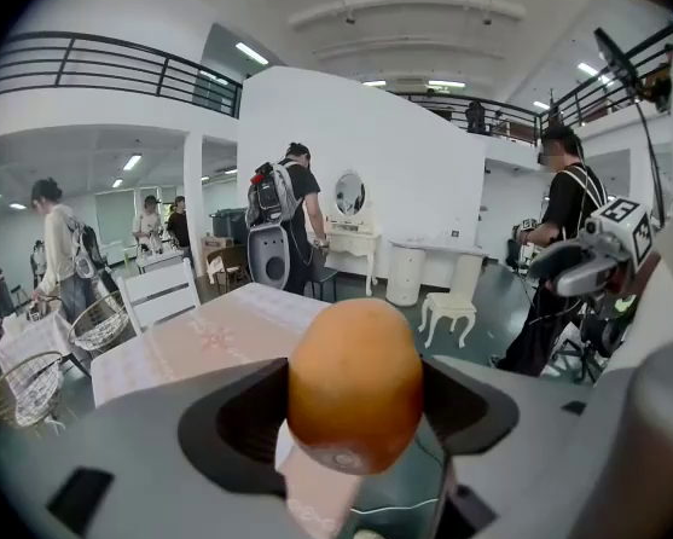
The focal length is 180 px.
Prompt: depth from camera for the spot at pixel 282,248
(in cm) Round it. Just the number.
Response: 124

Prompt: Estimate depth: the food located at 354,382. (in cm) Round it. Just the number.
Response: 6

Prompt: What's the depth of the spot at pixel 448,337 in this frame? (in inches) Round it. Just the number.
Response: 59

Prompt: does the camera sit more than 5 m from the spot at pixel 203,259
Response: Nope

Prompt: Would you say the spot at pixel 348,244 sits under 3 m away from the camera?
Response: Yep

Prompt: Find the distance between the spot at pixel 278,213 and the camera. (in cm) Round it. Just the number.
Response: 120

